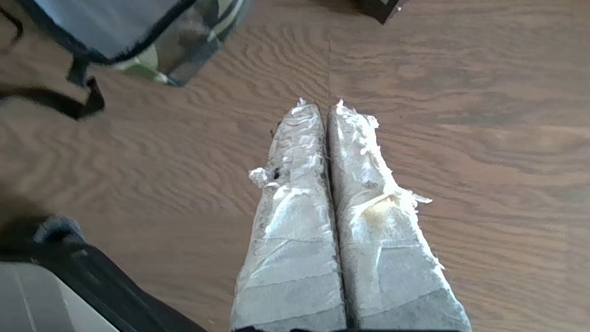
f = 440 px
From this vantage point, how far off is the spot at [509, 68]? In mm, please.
589
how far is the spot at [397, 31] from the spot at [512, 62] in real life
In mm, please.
159
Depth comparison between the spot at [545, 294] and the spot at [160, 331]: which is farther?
spot at [545, 294]
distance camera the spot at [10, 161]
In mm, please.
612
